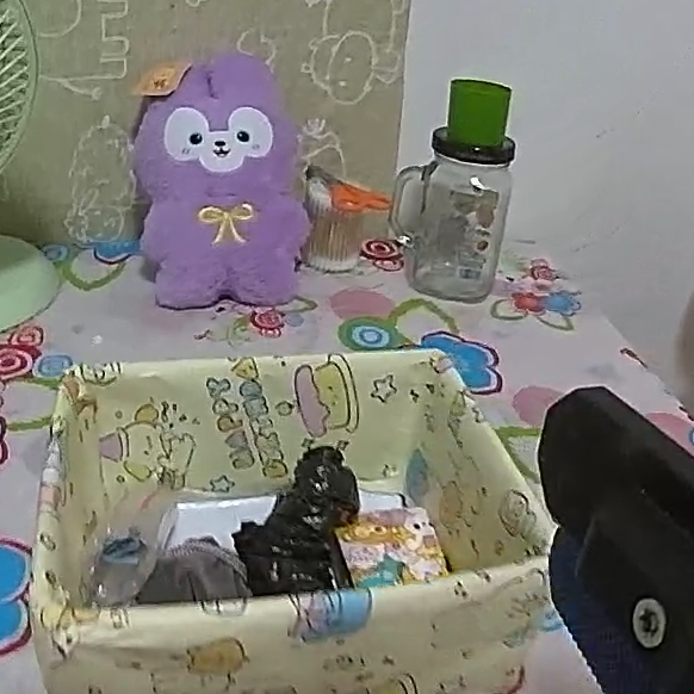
Question: Is the pale yellow cartoon-print box at x=210, y=426 most distant from the right or left edge of the photo?
Answer: right

Question: After a 180-degree roll of the camera about its lens axis, is the purple plush pictured to the left or right of the green lid?
Answer: right

Question: If this shot were displayed mirrored, like a selfie preview, is the green lid on the right or left of the purple plush?
Answer: left

